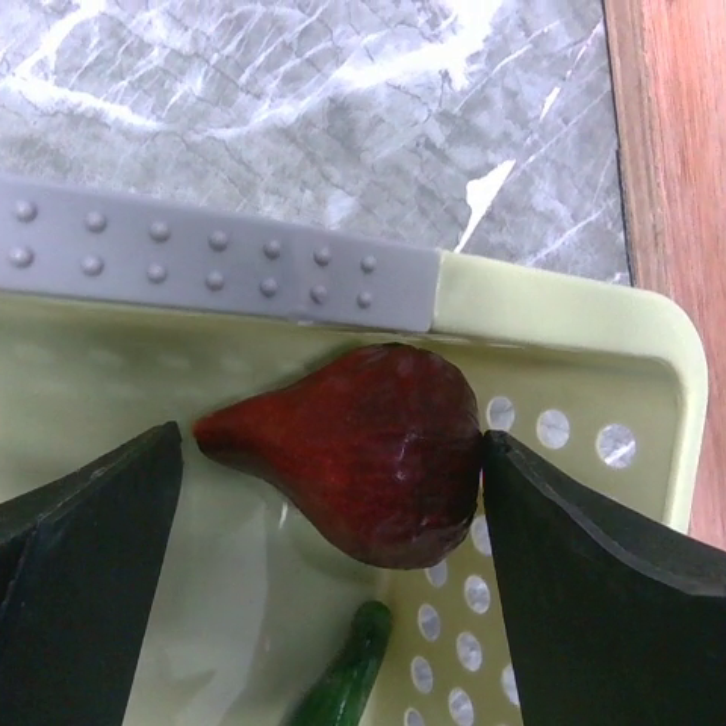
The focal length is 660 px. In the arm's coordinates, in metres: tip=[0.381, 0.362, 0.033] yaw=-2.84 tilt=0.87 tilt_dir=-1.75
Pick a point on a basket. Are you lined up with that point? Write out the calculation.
Basket: at (607, 324)
Spot straight below the gripper: (327, 442)
Gap right in the picture ≈ 0.020 m
Gap up in the picture ≈ 0.029 m
Picture right, in the arm's axes = (cos(yaw), sin(yaw)) = (cos(-2.84), sin(-2.84)) = (-0.955, -0.297)
Picture up, in the arm's axes = (-sin(yaw), cos(yaw)) = (0.297, -0.955)
Move = gap right · picture right + gap up · picture up = 0.020 · (-0.955, -0.297) + 0.029 · (0.297, -0.955) = (-0.010, -0.034) m
Target = tip + move = (0.381, 0.362) + (-0.010, -0.034) = (0.371, 0.328) m
Length of the move = √((-0.010)² + (-0.034)²) = 0.035 m
Lined up (within 0.02 m)? 0.035 ≥ 0.02, so no
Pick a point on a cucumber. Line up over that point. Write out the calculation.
Cucumber: at (341, 688)
Spot straight below the gripper: (327, 442)
Gap right in the picture ≈ 0.009 m
Gap up in the picture ≈ -0.071 m
Picture right, in the arm's axes = (cos(yaw), sin(yaw)) = (cos(-2.84), sin(-2.84)) = (-0.955, -0.297)
Picture up, in the arm's axes = (-sin(yaw), cos(yaw)) = (0.297, -0.955)
Move = gap right · picture right + gap up · picture up = 0.009 · (-0.955, -0.297) + (-0.071) · (0.297, -0.955) = (-0.030, 0.065) m
Target = tip + move = (0.381, 0.362) + (-0.030, 0.065) = (0.351, 0.427) m
Length of the move = √((-0.030)² + 0.065²) = 0.072 m
Lined up already (within 0.02 m)? 0.072 ≥ 0.02, so no
